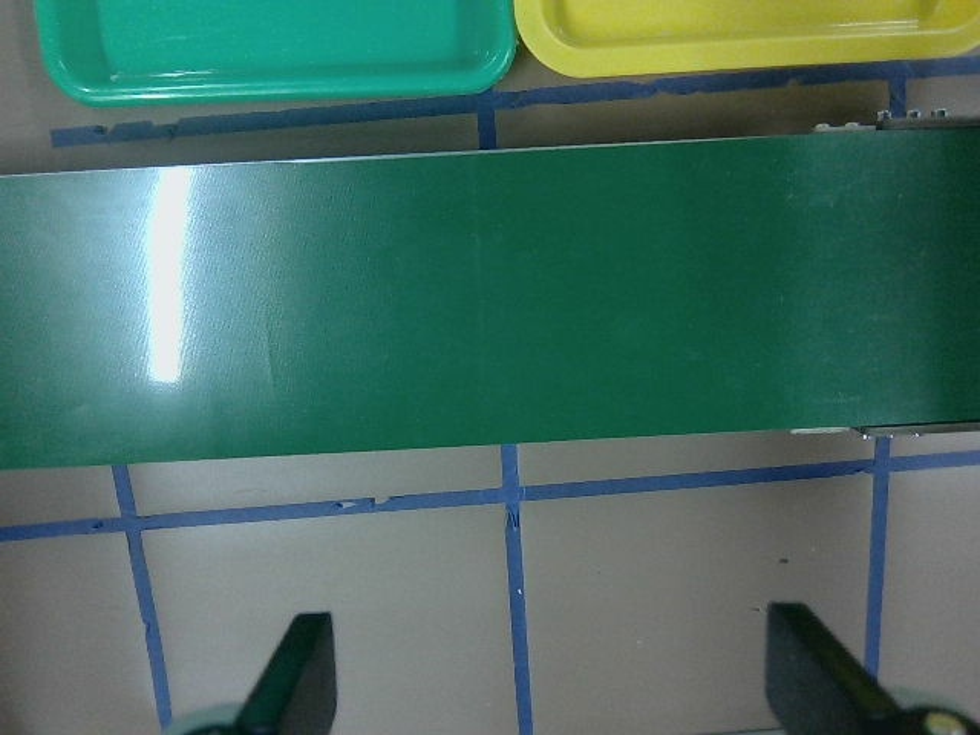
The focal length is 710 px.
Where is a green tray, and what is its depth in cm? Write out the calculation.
Position in the image: (114, 52)
Endpoints: (43, 52), (512, 52)
Size in the image = 512 - 43 = 469 px
Real size ≈ 24.8 cm
Depth = focal length * real size / size in the image = 710 * 24.8 / 469 = 37.5 cm
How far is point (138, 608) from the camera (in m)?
0.470
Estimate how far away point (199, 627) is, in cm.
47.4
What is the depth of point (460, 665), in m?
0.482
